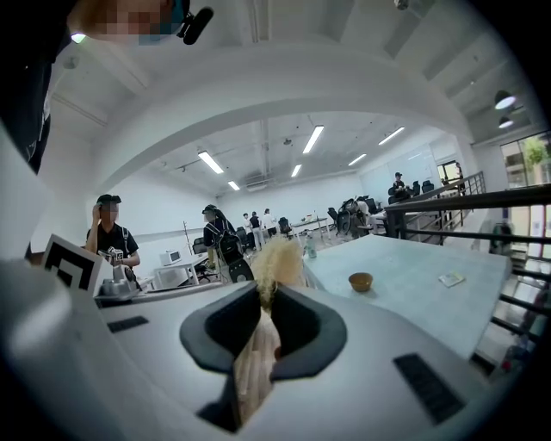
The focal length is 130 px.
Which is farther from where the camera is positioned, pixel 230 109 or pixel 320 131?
pixel 320 131

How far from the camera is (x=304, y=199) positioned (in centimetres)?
550.0

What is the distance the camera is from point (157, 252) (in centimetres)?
231.7

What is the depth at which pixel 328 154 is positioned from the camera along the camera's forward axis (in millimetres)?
4967

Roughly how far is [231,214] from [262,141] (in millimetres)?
3467

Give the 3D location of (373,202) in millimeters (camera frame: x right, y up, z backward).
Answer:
(4283, 661, -4475)

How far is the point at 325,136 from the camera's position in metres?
3.635

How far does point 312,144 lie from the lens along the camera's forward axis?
2.923m

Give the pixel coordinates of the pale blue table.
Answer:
(430,283)

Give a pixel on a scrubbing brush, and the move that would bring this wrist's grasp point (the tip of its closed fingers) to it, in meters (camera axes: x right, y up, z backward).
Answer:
(273,259), offset (0.011, 0.017, -0.007)

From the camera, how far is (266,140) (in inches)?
124.50

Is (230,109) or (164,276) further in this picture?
(164,276)

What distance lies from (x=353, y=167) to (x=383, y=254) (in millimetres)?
6214

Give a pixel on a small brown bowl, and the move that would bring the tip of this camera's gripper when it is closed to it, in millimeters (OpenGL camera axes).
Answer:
[361,280], offset (429, -228, -382)

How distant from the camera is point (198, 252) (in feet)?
10.814

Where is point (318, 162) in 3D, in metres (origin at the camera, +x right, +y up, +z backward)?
(2.235, 2.564, -5.406)

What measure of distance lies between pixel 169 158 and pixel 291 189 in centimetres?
452.2

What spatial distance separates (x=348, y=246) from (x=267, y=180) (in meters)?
4.886

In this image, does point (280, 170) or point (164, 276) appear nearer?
point (164, 276)

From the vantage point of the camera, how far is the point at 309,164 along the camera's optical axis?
17.814 feet
